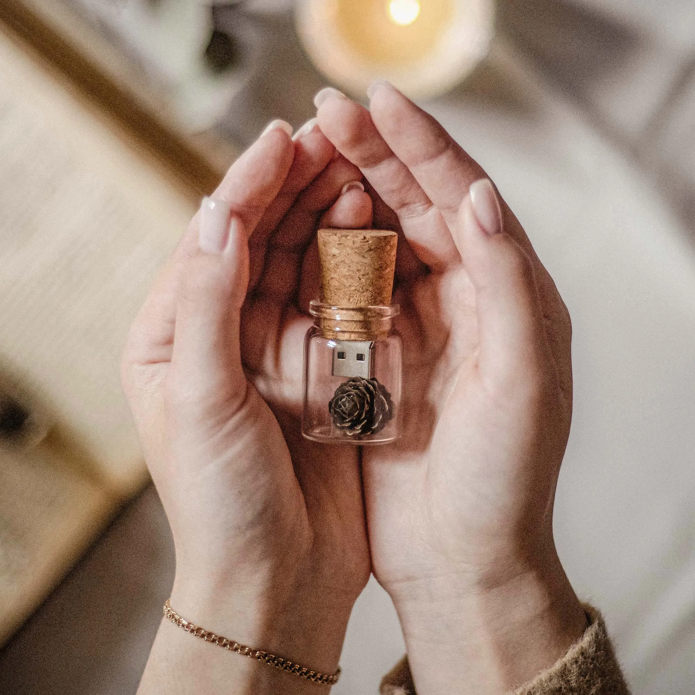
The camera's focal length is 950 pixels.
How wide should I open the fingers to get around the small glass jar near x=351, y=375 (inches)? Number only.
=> 1.2
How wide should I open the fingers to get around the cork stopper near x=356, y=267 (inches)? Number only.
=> 0.9
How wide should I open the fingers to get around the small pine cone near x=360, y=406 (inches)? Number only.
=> 0.8
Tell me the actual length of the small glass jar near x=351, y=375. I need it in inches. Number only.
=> 1.6
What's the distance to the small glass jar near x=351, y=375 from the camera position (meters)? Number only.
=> 0.291
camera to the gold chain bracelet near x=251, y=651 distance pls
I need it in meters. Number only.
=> 0.282
